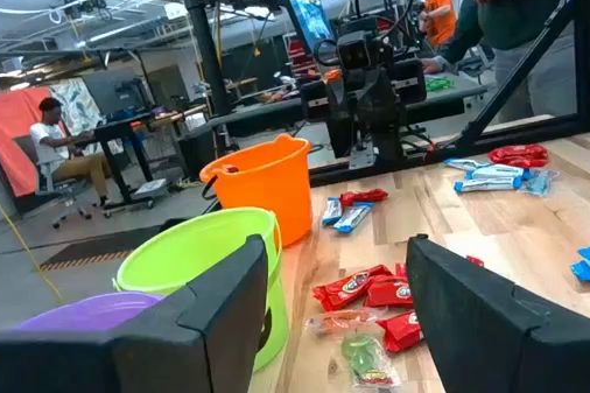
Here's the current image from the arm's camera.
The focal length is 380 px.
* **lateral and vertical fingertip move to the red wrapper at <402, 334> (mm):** 72 to the right; 168 down
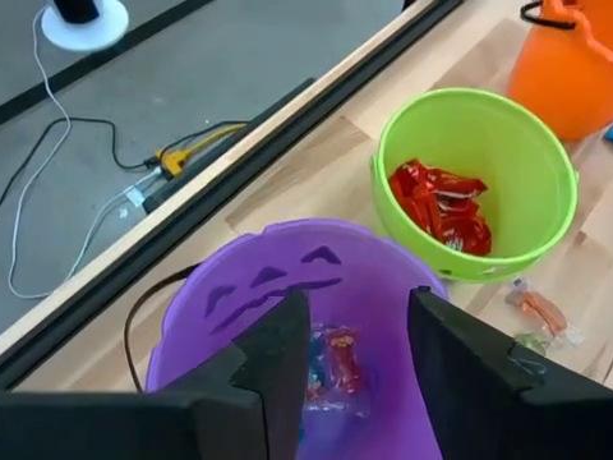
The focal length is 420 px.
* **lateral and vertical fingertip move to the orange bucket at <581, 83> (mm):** 221 to the right; 57 up
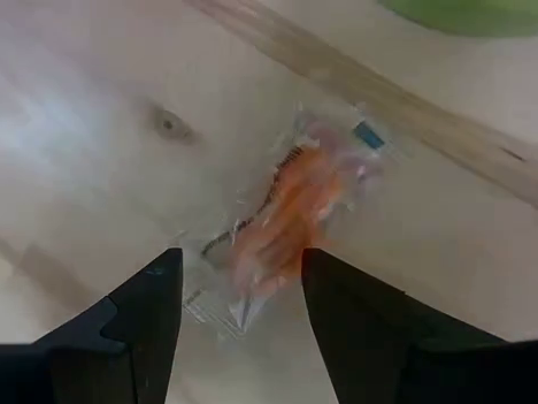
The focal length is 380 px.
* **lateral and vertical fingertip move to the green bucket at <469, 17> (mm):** 61 to the right; 69 up
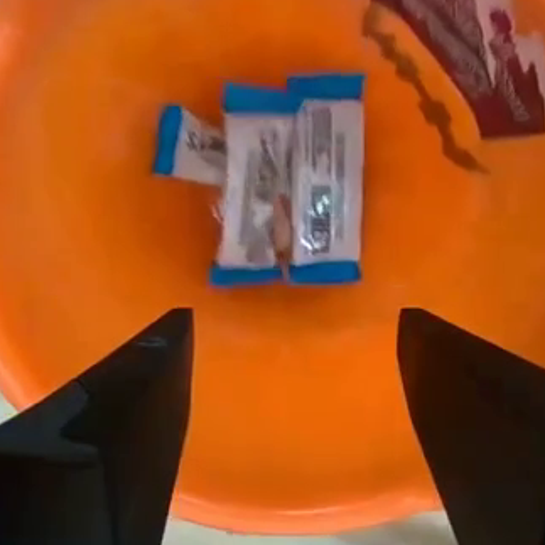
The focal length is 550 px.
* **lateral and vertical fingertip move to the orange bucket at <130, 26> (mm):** 47 to the left; 60 up
